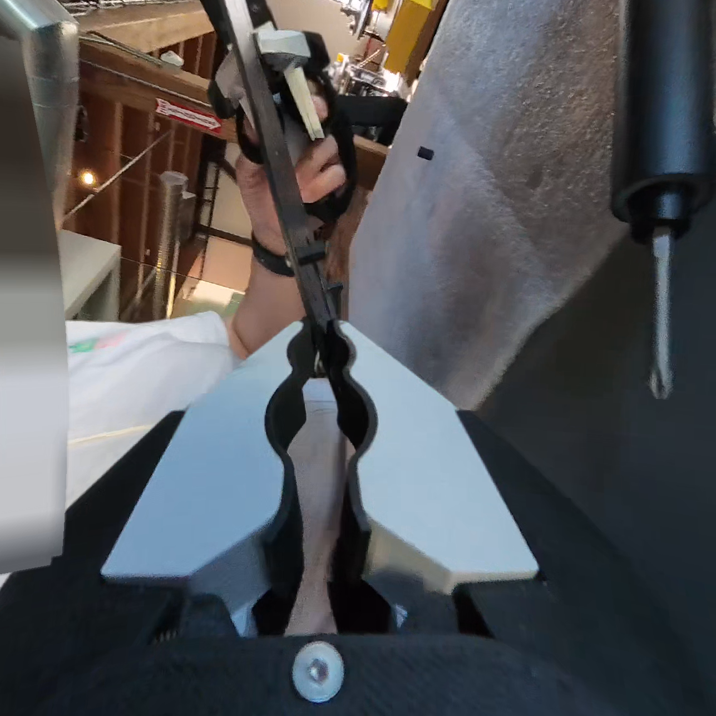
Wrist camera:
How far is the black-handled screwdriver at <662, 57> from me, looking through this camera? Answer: approximately 9.6 cm
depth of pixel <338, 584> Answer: approximately 20.2 cm
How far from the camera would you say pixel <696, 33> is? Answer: approximately 9.6 cm
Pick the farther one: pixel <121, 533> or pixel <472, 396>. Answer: pixel <472, 396>
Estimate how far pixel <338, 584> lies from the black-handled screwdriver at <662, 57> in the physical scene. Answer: approximately 20.7 cm
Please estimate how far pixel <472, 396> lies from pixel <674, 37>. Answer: approximately 10.5 cm
